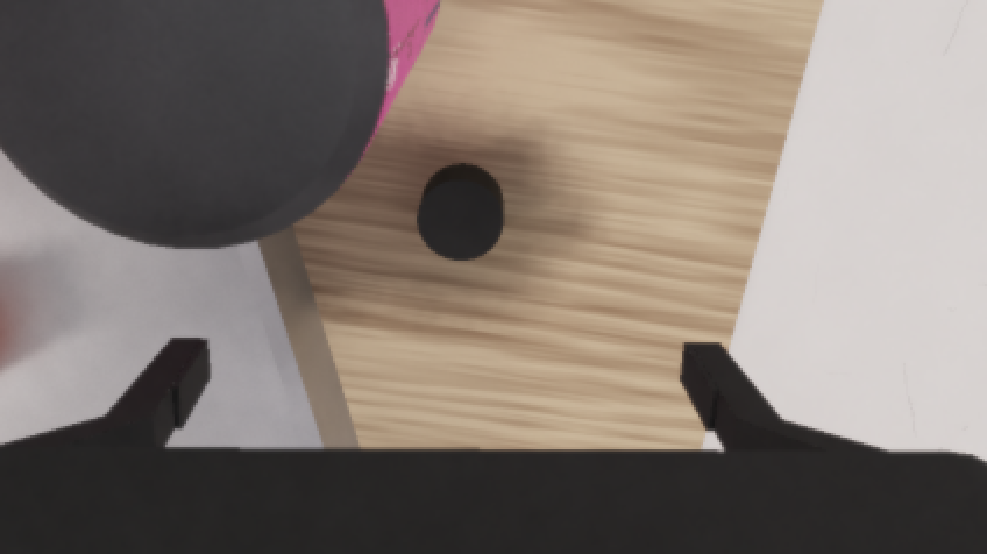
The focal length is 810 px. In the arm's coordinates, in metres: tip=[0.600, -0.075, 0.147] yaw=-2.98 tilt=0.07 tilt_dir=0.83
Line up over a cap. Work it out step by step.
Cap: at (462, 212)
Going straight down, the gripper lands at: (461, 235)
Error right in the image ≈ 0.000 m
Error up in the image ≈ 0.007 m
Image right, in the arm's axes = (cos(yaw), sin(yaw)) = (cos(-2.98), sin(-2.98)) = (-0.987, -0.161)
Image up, in the arm's axes = (-sin(yaw), cos(yaw)) = (0.161, -0.987)
Move = error right · image right + error up · image up = 0.000 · (-0.987, -0.161) + 0.007 · (0.161, -0.987) = (0.001, -0.007) m
Target = tip + move = (0.600, -0.075) + (0.001, -0.007) = (0.601, -0.082) m
Length of the move = √(0.001² + (-0.007)²) = 0.007 m
Already lined up (within 0.02 m)? 0.007 < 0.02, so yes
